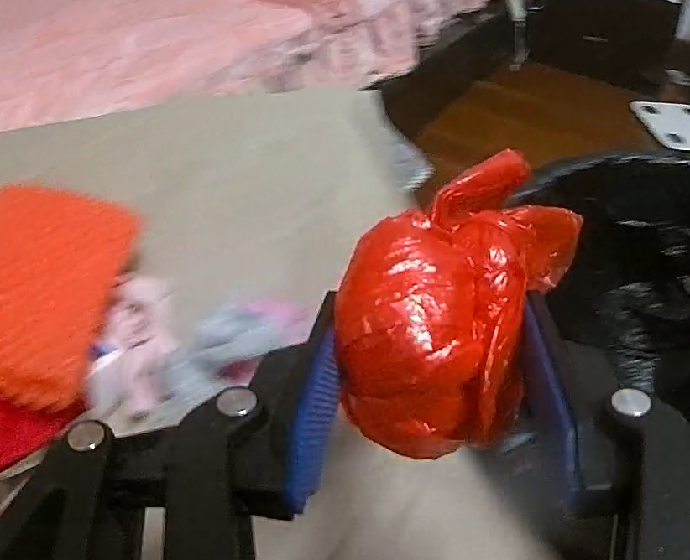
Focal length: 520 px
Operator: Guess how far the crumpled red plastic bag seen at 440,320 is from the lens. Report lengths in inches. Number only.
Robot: 4.1
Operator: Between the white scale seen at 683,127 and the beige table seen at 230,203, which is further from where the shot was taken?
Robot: white scale
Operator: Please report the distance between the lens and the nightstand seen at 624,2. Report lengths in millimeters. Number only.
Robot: 1329
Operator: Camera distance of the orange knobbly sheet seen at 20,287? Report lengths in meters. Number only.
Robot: 0.214
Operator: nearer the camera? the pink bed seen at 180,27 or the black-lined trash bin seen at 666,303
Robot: black-lined trash bin
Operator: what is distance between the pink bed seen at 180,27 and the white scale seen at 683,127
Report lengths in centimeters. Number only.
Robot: 147.6
